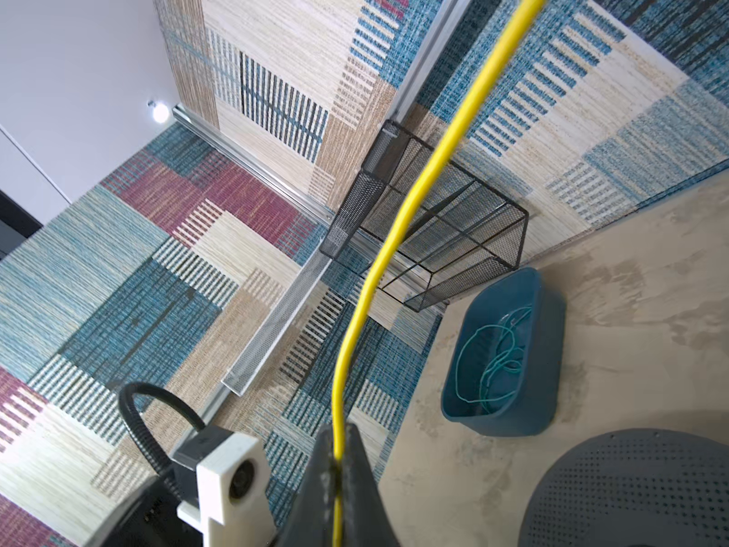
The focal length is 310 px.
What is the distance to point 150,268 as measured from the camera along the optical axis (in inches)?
27.65

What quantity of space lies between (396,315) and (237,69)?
0.69m

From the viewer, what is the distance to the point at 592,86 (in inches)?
17.05

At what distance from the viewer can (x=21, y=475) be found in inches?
20.33

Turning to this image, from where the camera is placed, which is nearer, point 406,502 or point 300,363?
point 406,502

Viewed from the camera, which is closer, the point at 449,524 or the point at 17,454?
the point at 449,524

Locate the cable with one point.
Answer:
(406, 208)

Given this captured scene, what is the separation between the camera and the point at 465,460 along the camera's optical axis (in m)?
0.49

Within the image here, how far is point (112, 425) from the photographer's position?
23.16 inches

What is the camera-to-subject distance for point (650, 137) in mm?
446

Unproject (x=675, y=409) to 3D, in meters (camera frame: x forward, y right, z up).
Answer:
(0.311, 0.283, -0.117)

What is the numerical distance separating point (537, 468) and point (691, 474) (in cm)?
19.3

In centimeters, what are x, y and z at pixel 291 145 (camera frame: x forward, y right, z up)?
(75.3, -18.6, 30.1)

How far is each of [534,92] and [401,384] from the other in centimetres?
65.9

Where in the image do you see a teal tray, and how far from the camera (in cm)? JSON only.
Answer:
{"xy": [506, 416], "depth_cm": 39.4}

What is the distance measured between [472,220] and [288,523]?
2.181 feet

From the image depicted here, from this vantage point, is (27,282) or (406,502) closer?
(406,502)

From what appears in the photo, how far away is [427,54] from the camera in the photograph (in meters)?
0.44

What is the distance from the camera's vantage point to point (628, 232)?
478 mm
